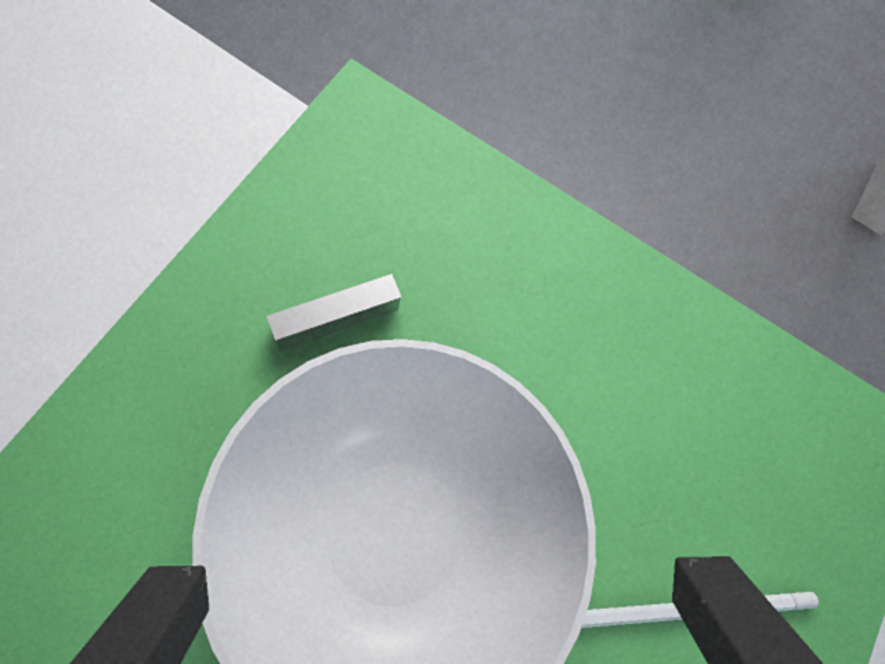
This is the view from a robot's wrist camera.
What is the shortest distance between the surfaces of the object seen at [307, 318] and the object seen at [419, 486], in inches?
approximately 1.3 inches
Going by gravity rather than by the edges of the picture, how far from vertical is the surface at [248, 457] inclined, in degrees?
approximately 24°
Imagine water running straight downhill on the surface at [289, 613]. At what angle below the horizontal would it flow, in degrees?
approximately 46°
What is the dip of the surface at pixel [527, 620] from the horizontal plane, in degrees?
approximately 56°
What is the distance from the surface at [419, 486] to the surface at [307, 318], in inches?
approximately 3.6 inches
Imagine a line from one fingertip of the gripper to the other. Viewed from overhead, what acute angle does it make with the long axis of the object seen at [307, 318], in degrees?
approximately 22°
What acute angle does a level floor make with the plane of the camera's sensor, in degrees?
approximately 19°
